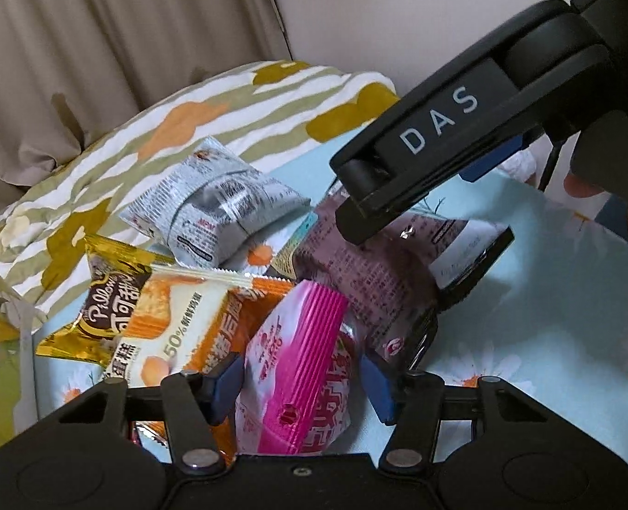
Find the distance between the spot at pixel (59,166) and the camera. 37.3 in.
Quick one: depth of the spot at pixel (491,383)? 3.4 in.
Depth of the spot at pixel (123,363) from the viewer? 5.7 in.
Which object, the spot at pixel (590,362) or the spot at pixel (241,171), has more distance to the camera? The spot at pixel (241,171).
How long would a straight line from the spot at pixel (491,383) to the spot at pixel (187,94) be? 44.1 in.
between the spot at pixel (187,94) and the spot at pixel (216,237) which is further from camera The spot at pixel (187,94).
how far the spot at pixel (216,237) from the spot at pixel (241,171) 2.5 in.
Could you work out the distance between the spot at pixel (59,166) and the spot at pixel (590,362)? 54.4 in.
